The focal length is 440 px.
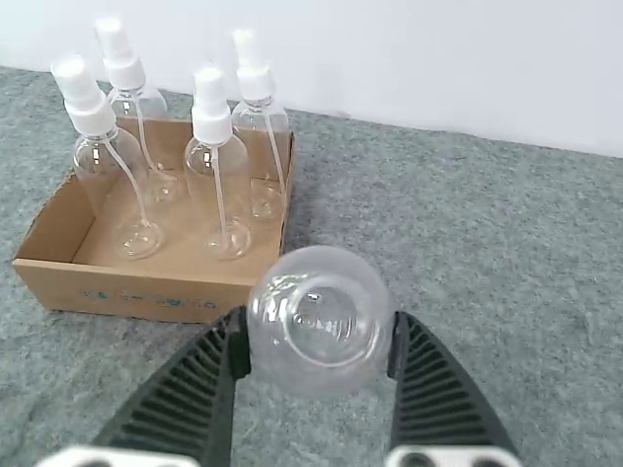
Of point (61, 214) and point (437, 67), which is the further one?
point (437, 67)

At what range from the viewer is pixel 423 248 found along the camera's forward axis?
1.163 feet

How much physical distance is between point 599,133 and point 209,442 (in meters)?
0.480

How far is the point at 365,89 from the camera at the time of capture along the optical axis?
0.450 metres

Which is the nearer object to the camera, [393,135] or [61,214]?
[61,214]

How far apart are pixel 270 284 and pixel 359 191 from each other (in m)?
0.276

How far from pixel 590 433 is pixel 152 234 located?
1.071ft

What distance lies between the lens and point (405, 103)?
1.480ft

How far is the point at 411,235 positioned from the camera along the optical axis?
0.363 metres

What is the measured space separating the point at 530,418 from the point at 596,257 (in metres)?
0.158

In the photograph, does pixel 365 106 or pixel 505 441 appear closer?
pixel 505 441

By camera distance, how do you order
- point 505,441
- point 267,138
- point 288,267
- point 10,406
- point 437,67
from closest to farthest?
point 505,441, point 288,267, point 10,406, point 267,138, point 437,67

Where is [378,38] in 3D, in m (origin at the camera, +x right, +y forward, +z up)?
(0.062, 0.413, 0.180)

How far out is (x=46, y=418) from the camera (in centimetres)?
25.8

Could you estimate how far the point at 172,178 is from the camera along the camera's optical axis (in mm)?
387

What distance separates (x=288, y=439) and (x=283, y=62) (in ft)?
1.135

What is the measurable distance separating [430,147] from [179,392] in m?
0.393

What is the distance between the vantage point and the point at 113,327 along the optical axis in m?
0.298

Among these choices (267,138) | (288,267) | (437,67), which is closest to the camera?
(288,267)

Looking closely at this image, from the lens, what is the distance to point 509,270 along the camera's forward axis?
1.123ft

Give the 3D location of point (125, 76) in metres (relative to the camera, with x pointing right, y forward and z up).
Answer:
(-0.120, 0.291, 0.101)

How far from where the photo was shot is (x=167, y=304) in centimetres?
28.6

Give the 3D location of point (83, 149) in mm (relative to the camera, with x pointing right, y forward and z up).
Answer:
(-138, 274, 51)
